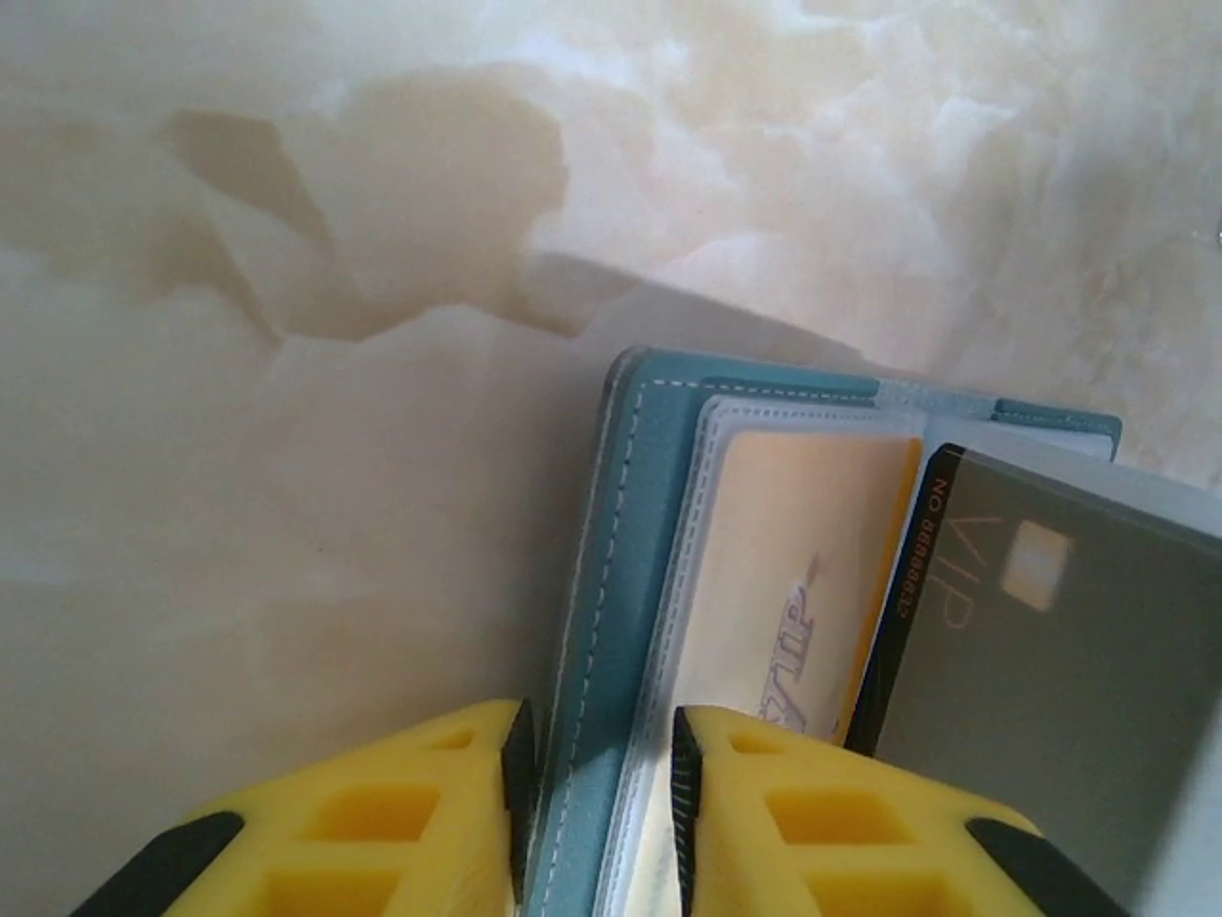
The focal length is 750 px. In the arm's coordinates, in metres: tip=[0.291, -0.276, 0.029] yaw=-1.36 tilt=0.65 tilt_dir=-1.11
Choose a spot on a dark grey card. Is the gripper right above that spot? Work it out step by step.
Dark grey card: pixel (1070, 669)
Spot straight below the gripper: (599, 734)
Error right in the image ≈ 0.051 m
Error up in the image ≈ 0.008 m
Image right, in the arm's axes = (cos(yaw), sin(yaw)) = (cos(-1.36), sin(-1.36)) = (0.209, -0.978)
Image up, in the arm's axes = (-sin(yaw), cos(yaw)) = (0.978, 0.209)
Move = error right * image right + error up * image up = 0.051 * (0.209, -0.978) + 0.008 * (0.978, 0.209) = (0.018, -0.048) m
Goal = tip + move = (0.291, -0.276) + (0.018, -0.048) = (0.309, -0.324) m
Distance to move = sqrt(0.018^2 + (-0.048)^2) = 0.051 m
Lined up (within 0.02 m)? 0.051 >= 0.02, so no
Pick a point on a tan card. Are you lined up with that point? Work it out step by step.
Tan card: pixel (802, 575)
Spot straight below the gripper: (599, 734)
Error right in the image ≈ 0.036 m
Error up in the image ≈ 0.012 m
Image right, in the arm's axes = (cos(yaw), sin(yaw)) = (cos(-1.36), sin(-1.36)) = (0.209, -0.978)
Image up, in the arm's axes = (-sin(yaw), cos(yaw)) = (0.978, 0.209)
Move = error right * image right + error up * image up = 0.036 * (0.209, -0.978) + 0.012 * (0.978, 0.209) = (0.019, -0.033) m
Goal = tip + move = (0.291, -0.276) + (0.019, -0.033) = (0.310, -0.309) m
Distance to move = sqrt(0.019^2 + (-0.033)^2) = 0.038 m
Lined up (within 0.02 m)? 0.038 >= 0.02, so no
